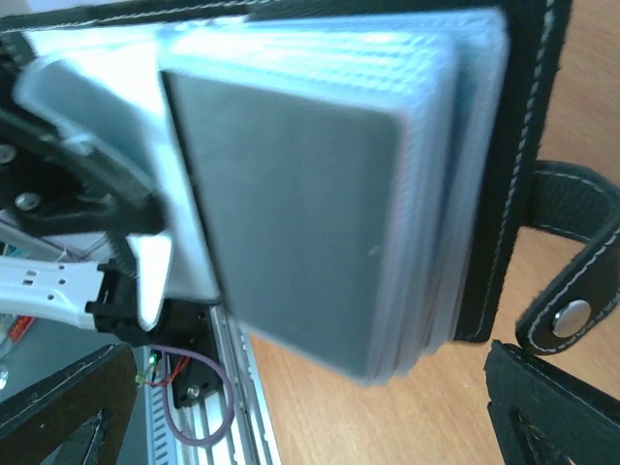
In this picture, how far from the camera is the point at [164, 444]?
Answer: 45.8 centimetres
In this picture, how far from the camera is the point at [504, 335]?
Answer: 34.6 centimetres
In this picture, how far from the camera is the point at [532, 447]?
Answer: 7.9 centimetres
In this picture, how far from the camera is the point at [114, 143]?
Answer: 11.4 centimetres
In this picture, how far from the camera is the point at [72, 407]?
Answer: 7.1 centimetres
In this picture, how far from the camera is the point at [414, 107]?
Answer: 6.4 centimetres
